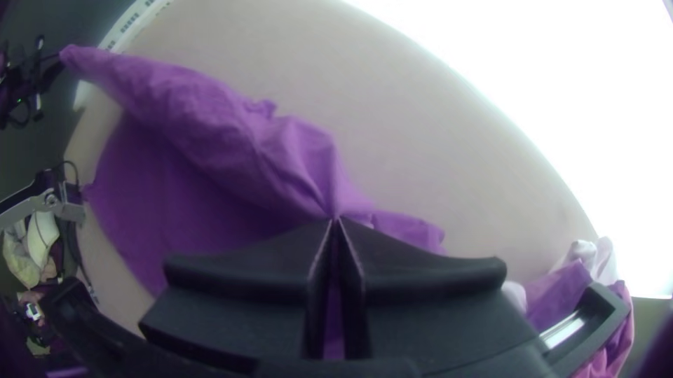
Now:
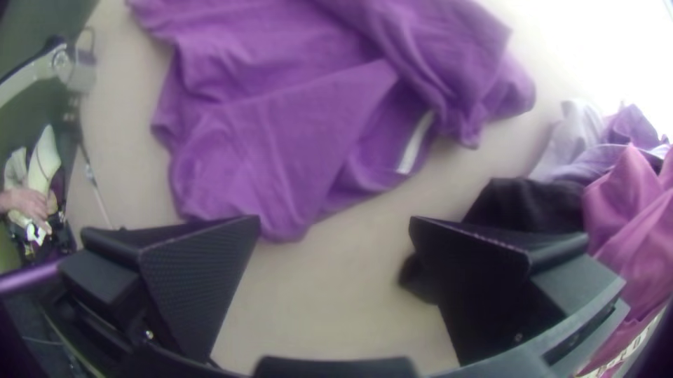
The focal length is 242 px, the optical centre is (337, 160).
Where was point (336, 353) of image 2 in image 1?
out of view
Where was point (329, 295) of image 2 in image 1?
out of view
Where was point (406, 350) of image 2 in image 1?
out of view
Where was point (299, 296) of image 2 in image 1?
out of view
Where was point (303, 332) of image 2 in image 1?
out of view
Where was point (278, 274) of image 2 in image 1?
out of view
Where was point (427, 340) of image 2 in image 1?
out of view
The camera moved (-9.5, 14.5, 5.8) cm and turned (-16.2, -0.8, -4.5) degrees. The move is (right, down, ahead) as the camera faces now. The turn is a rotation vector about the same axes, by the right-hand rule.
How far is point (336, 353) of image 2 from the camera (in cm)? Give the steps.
Match in image 1: out of view, so can't triangulate
Depth ≈ 21.3 cm
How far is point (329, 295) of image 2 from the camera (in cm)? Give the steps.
Match in image 1: out of view, so can't triangulate
Depth ≈ 21.3 cm
